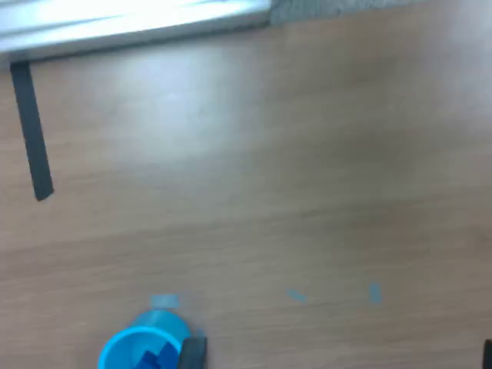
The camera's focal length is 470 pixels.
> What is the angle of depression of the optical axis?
82°
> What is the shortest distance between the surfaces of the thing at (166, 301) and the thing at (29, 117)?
173 mm
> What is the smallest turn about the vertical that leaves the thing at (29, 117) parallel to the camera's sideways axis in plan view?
82°
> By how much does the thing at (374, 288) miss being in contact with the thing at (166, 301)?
230 mm
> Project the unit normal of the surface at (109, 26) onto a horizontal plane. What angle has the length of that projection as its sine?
5°
